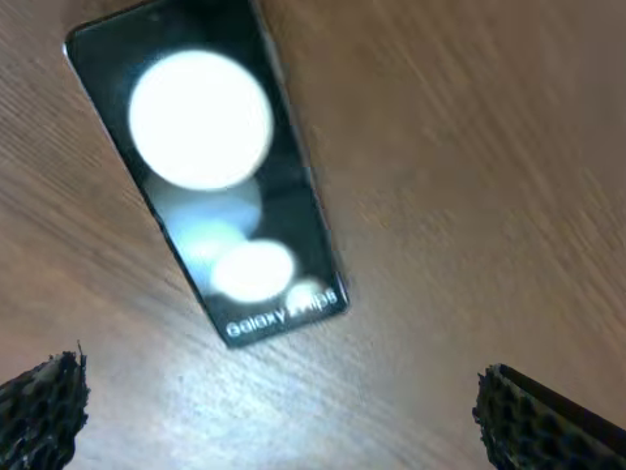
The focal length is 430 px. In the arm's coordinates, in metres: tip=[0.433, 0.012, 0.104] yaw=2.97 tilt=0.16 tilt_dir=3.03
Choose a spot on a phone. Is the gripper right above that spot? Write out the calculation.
Phone: at (175, 63)
Going straight down, the gripper lands at: (251, 213)
Gap right in the picture ≈ -0.026 m
Gap up in the picture ≈ 0.061 m
Picture right, in the arm's axes = (cos(yaw), sin(yaw)) = (cos(2.97), sin(2.97)) = (-0.985, 0.171)
Picture up, in the arm's axes = (-sin(yaw), cos(yaw)) = (-0.171, -0.985)
Move = gap right × picture right + gap up × picture up = -0.026 × (-0.985, 0.171) + 0.061 × (-0.171, -0.985) = (0.015, -0.065) m
New position = tip + move = (0.433, 0.012) + (0.015, -0.065) = (0.448, -0.053) m
Distance to move = √(0.015² + (-0.065)²) = 0.067 m
Lined up (within 0.02 m)? 0.067 ≥ 0.02, so no
